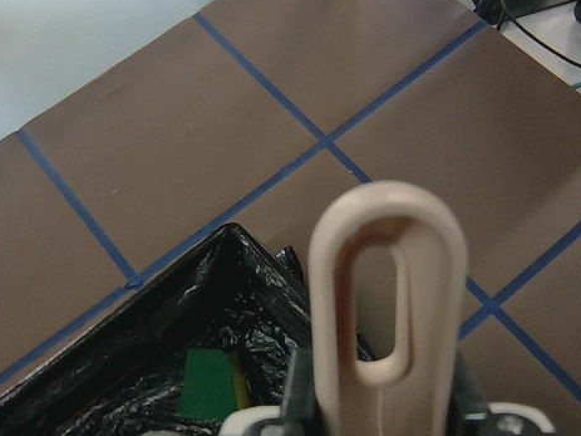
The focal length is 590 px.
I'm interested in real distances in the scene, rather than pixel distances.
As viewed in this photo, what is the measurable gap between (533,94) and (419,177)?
15.5 centimetres

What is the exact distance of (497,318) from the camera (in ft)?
1.673

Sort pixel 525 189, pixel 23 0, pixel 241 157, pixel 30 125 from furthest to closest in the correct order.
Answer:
1. pixel 23 0
2. pixel 30 125
3. pixel 241 157
4. pixel 525 189

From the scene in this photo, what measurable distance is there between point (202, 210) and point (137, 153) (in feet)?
0.330

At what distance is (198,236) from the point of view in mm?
580

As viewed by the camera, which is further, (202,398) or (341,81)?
(341,81)

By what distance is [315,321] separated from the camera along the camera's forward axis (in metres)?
0.125

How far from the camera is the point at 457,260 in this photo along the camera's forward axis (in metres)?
0.116

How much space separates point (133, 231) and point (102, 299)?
7.2 cm

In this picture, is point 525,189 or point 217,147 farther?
point 217,147

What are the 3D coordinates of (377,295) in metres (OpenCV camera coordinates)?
(0.079, 0.071, 0.528)

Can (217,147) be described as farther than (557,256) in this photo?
Yes

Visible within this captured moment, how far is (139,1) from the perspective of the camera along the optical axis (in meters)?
1.746

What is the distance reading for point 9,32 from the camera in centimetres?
175.2

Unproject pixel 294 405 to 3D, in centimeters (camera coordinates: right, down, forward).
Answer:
(0.1, 3.9, 12.2)

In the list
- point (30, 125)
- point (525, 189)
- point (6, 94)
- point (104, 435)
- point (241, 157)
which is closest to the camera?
point (104, 435)

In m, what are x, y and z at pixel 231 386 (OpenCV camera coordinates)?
(-0.050, 0.145, 0.505)

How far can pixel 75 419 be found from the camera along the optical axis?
1.610ft

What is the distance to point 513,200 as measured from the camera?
0.553 metres

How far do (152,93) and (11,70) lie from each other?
48.52 inches

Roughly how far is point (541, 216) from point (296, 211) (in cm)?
23.5

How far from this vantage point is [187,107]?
0.644 metres

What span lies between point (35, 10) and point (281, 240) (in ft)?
5.051
